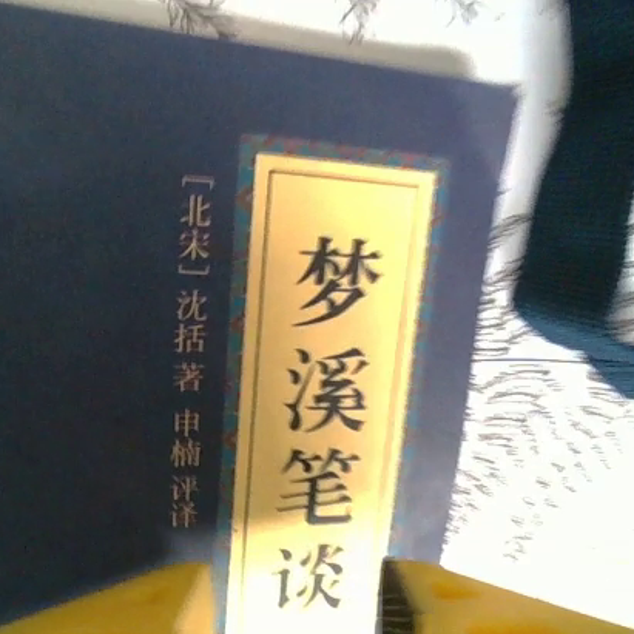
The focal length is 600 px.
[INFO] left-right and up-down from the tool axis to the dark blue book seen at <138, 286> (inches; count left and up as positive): [1.0, 1.7]
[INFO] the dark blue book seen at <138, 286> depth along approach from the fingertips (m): 0.017
